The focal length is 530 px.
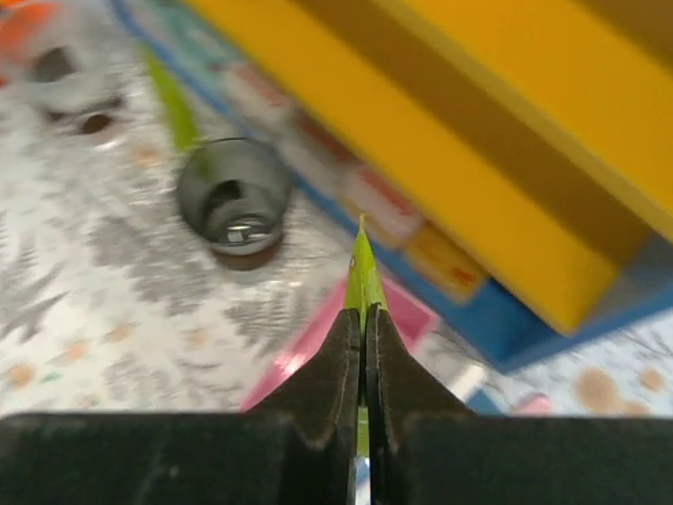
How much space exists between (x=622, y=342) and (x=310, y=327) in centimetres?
28.4

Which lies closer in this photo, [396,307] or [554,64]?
[554,64]

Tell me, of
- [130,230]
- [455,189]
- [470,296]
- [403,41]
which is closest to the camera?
[455,189]

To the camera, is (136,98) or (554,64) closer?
(554,64)

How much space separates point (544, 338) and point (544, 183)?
0.107 m

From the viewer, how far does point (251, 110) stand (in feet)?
1.500

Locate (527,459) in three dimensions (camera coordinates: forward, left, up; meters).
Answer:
(0.032, -0.012, -0.013)

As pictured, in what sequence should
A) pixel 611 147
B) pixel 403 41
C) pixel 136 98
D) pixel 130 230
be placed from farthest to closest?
1. pixel 136 98
2. pixel 130 230
3. pixel 403 41
4. pixel 611 147

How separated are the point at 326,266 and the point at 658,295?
0.930 feet

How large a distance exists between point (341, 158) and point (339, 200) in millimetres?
40

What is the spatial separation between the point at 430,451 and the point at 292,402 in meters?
0.053

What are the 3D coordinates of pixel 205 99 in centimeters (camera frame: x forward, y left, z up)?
(51.7, 12.4, 14.6)

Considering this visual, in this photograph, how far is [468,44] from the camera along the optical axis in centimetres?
22.1

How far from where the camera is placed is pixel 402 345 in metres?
0.113

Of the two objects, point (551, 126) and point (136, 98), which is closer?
point (551, 126)

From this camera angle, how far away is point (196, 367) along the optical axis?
1.430 feet

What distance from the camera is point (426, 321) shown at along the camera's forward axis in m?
0.390

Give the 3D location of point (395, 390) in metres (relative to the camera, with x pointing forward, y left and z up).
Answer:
(0.088, -0.010, -0.023)

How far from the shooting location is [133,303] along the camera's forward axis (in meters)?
0.451

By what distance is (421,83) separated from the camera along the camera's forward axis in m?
0.373

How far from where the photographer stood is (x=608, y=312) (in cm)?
27.9

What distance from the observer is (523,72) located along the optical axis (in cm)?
21.8

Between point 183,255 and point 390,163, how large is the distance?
213mm
